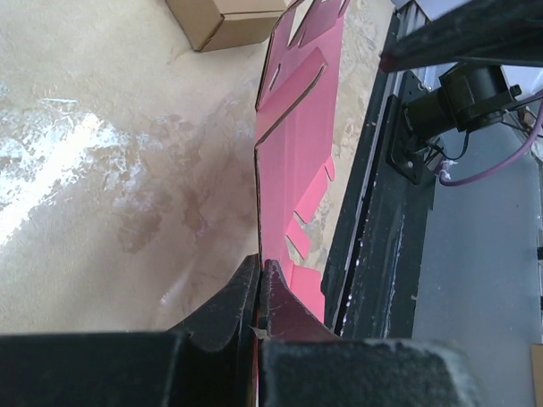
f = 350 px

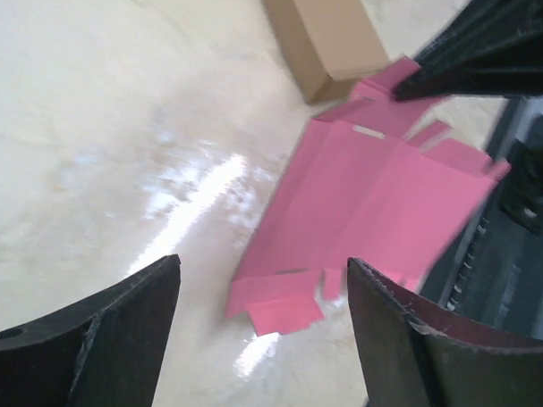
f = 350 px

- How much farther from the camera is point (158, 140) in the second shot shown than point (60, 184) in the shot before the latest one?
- 9.9 cm.
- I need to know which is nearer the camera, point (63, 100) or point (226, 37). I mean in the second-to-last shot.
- Point (63, 100).
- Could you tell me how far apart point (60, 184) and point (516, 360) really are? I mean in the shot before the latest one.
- 69.4 cm.
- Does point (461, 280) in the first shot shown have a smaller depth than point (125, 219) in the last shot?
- Nope.
